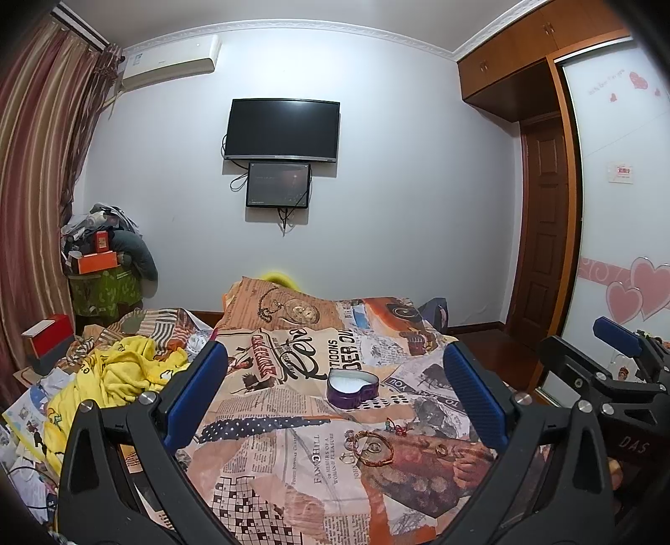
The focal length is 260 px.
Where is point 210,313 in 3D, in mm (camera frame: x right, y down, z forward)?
(-564, 193, 1050)

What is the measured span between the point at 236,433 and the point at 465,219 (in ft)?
6.760

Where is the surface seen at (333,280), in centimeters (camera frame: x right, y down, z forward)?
(-1.3, 7.0, 177.9)

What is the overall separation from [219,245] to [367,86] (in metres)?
1.549

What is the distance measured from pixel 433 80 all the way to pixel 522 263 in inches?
69.45

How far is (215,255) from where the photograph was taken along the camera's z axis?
1597 millimetres

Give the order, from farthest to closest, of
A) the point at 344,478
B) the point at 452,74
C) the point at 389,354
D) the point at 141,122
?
the point at 452,74 → the point at 141,122 → the point at 389,354 → the point at 344,478

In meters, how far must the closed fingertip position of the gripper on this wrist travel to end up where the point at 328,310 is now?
0.908

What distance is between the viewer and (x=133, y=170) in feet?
4.416

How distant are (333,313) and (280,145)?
3.644ft

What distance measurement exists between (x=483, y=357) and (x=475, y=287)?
62.6 centimetres

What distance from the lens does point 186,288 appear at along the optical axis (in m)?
1.598

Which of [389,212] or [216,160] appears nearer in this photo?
[216,160]

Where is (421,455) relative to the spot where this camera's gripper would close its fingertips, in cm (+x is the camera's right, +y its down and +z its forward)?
(12.1, 22.7, 15.0)

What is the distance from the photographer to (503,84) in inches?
46.28

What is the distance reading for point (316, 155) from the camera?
1522mm

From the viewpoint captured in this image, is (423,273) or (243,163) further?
(423,273)

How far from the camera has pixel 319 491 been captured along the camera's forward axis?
0.218 metres

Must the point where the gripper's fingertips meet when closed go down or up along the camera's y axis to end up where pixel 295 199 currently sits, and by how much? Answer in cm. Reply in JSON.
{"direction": "up", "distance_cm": 47.8}

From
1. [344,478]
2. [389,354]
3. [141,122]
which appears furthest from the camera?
[141,122]

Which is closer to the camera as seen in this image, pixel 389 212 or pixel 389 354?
pixel 389 354

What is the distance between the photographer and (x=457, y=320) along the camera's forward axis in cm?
205.2

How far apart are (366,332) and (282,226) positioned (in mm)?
1025

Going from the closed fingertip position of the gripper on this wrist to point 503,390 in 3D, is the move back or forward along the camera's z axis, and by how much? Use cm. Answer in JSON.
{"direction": "back", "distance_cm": 6.0}

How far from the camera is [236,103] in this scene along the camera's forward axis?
4.422 ft

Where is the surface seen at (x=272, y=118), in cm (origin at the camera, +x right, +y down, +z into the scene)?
(-40.6, -97.5, 141.8)

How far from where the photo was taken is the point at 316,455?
0.279m
